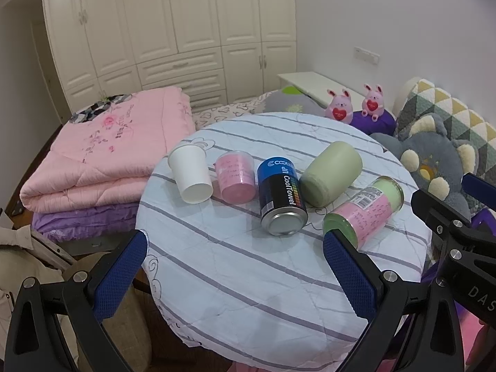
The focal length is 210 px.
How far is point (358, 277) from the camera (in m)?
0.069
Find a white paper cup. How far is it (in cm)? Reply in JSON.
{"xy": [191, 173], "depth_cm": 33.0}
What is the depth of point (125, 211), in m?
0.819
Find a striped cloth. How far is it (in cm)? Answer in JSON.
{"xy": [238, 288], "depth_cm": 23.2}
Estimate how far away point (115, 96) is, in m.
1.279
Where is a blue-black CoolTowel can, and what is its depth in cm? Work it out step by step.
Pixel: (282, 196)
Edges: (258, 198), (300, 194)
Apparent span = sqrt((300 - 258)^2 + (198 - 194)^2) = 42 px
True span ≈ 5.8 cm
Depth = focal length * true span / apparent span = 210 * 5.8 / 42 = 29.0 cm
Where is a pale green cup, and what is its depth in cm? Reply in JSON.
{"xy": [331, 179], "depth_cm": 29.3}
